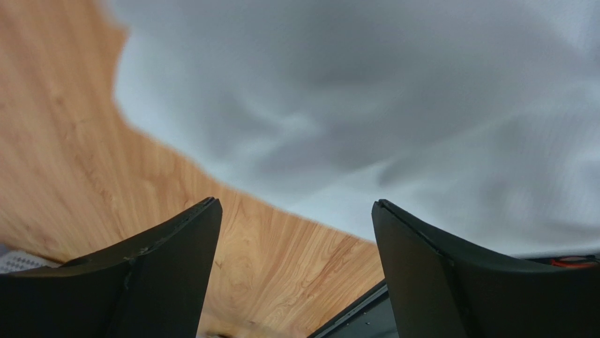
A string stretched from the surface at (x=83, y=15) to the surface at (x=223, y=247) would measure 29.6 cm.
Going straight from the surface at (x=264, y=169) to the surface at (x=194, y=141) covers 6.6 cm.
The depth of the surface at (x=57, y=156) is 33.9 cm.
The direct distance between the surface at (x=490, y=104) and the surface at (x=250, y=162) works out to 18.2 cm.
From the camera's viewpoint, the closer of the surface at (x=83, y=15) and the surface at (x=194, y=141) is the surface at (x=83, y=15).
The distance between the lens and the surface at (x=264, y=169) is 27.0 cm.
